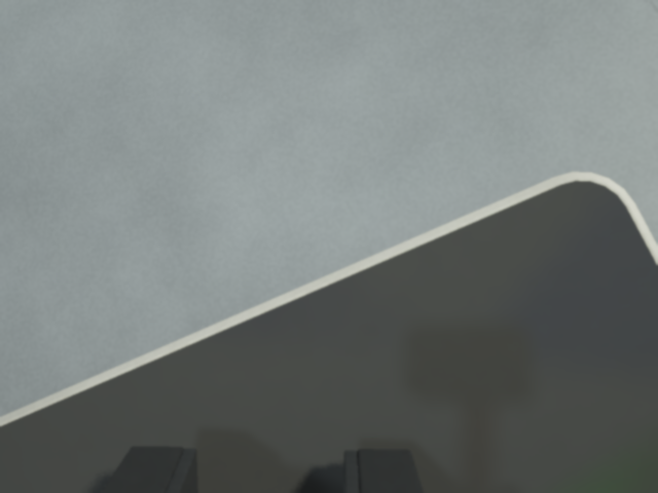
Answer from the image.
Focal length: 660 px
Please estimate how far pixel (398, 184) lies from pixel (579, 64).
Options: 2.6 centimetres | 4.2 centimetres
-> 4.2 centimetres
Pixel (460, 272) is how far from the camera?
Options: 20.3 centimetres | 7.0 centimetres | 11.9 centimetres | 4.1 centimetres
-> 11.9 centimetres
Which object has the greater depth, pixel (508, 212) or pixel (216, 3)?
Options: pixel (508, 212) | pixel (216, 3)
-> pixel (216, 3)
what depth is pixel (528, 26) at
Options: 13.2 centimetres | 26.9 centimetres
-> 13.2 centimetres
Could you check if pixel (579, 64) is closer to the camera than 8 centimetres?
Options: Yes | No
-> No
